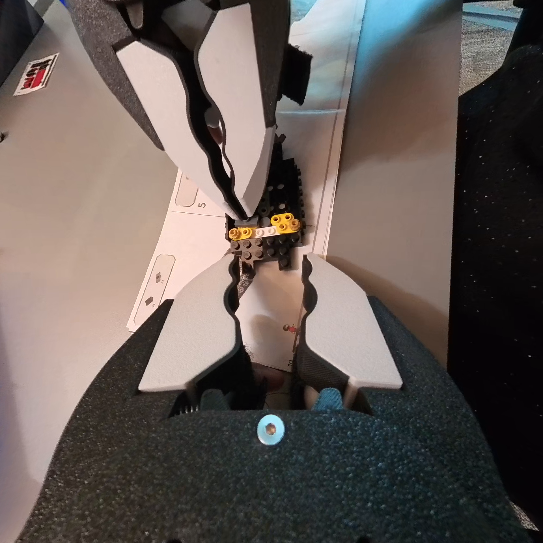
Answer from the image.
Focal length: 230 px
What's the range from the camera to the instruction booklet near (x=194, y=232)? 17.4 centimetres
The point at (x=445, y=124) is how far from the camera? 15.4 centimetres
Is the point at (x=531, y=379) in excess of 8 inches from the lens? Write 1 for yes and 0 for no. 0
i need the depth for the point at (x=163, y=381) 6.4 centimetres
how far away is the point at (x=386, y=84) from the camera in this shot 17.5 centimetres
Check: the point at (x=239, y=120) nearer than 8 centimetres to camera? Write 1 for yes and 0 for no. 0
